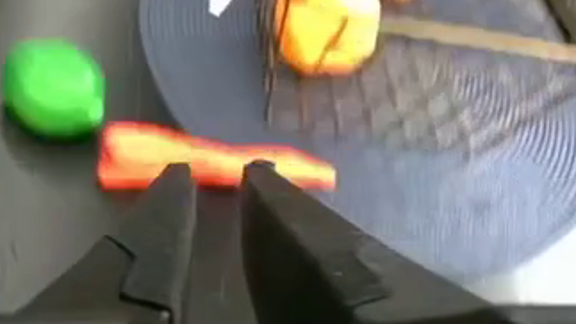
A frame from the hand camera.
Q: i need the depth for point (432,162)
A: I'd estimate 41.8 centimetres.
Q: I'm checking: point (477,56) further than 30 centimetres from the camera? (Y/N)
A: Y
Q: i need the depth for point (546,164)
A: Its depth is about 45.6 centimetres.
Q: please estimate depth for point (255,193)
A: Roughly 9.3 centimetres.
Q: Depth to point (223,136), please.
A: The depth is 36.7 centimetres.
Q: camera to point (559,8) distance pls
A: It's roughly 58.8 centimetres from the lens.
